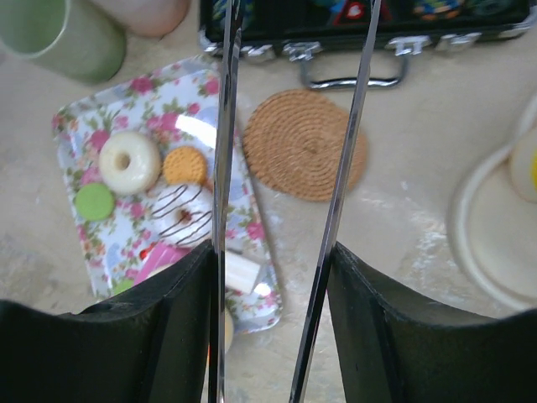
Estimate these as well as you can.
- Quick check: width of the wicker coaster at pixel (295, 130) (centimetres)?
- The wicker coaster at pixel (295, 130): about 10.1 cm.
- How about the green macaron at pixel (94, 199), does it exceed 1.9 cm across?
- Yep
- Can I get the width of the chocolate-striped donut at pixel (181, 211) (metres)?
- Probably around 0.061 m.
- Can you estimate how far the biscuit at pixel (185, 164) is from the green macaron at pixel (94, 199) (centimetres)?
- It comes to 11.9 cm.
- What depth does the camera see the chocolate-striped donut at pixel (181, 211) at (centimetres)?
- Maybe 33.3 cm.
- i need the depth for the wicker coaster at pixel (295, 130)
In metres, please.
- Around 0.331 m.
